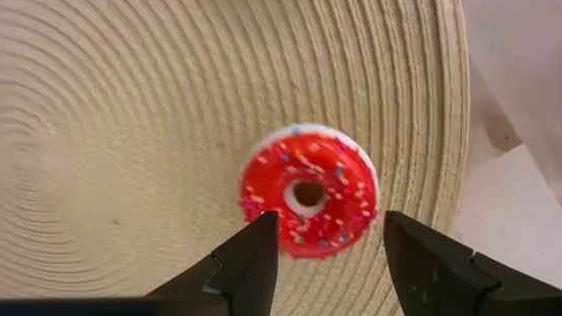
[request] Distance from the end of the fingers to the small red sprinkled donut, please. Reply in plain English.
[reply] From the end effector fingertips to the small red sprinkled donut it is 2.0 cm.
